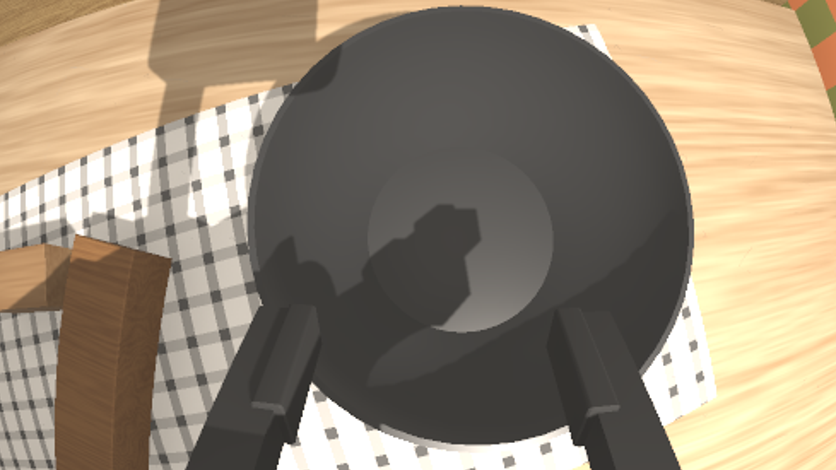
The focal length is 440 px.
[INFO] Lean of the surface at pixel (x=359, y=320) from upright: 34 deg
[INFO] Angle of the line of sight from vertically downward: 8 deg
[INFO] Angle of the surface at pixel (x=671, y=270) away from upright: 9 deg
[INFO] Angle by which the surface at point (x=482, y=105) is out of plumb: 34 deg
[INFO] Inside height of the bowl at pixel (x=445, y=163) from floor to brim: 6.5 cm
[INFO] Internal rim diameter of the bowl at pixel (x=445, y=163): 15.1 cm
